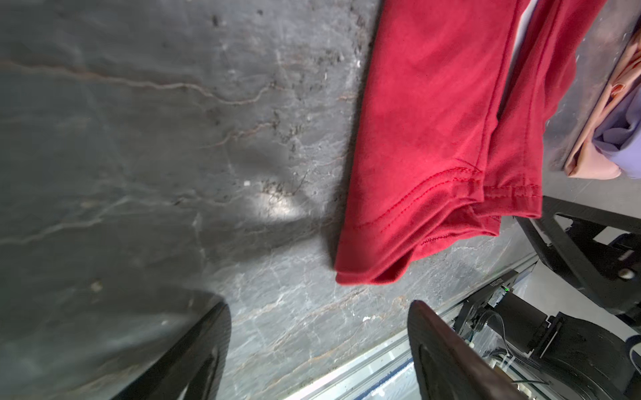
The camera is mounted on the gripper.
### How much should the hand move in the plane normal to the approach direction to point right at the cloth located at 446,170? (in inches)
2.8 inches to the right, 1.6 inches up

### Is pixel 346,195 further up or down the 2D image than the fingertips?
up

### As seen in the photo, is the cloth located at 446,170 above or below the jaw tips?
above

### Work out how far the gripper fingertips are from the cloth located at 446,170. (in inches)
3.9 inches

